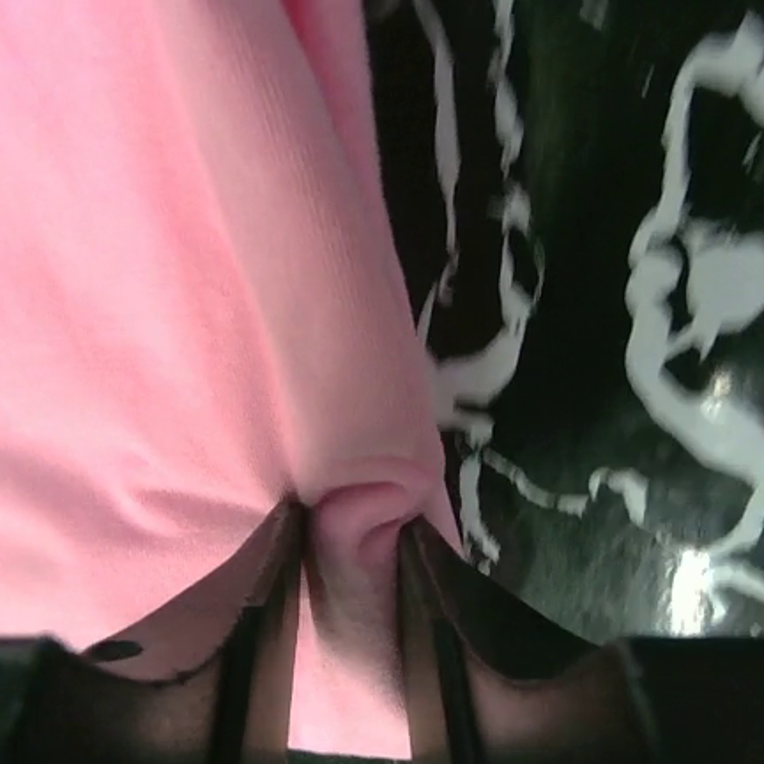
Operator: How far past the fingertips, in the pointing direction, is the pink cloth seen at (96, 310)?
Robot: 2.4 cm in the pointing direction.
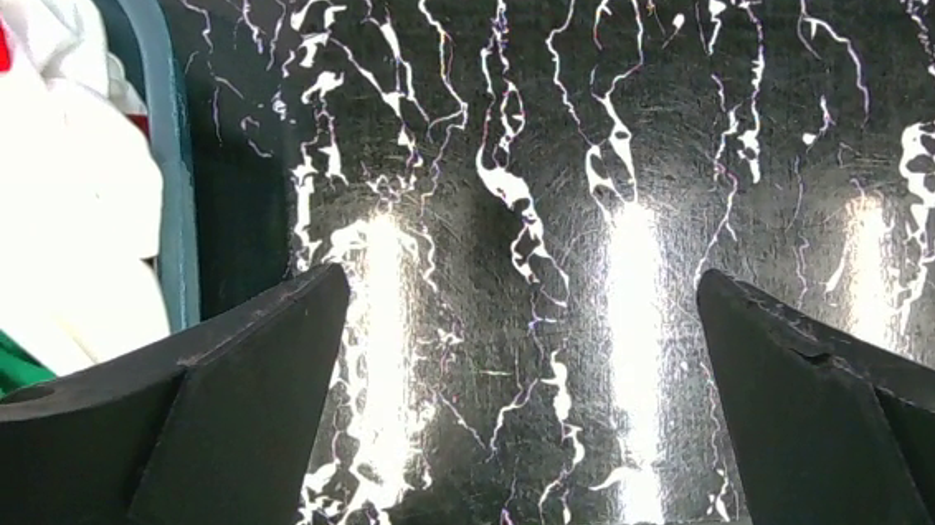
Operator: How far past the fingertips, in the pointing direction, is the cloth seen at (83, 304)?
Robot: 3.6 cm in the pointing direction.
